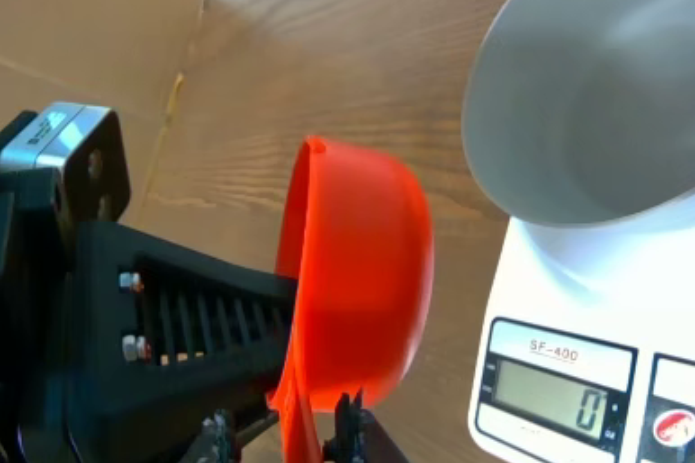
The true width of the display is 1.9 centimeters.
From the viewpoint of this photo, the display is 24.2 centimeters away.
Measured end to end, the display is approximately 4.7 centimeters.
